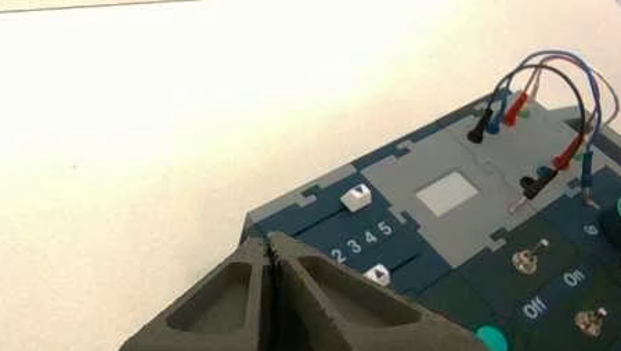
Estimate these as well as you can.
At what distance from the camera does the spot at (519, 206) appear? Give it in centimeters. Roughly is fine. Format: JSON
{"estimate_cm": 48}
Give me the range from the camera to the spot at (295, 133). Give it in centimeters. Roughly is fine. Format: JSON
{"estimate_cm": 59}
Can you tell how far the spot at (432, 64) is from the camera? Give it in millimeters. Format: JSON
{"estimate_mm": 720}
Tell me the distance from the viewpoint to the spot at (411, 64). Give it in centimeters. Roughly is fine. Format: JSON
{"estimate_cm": 71}
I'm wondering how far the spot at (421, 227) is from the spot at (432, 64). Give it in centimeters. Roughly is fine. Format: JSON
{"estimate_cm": 33}
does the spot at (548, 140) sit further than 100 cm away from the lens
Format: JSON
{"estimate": false}
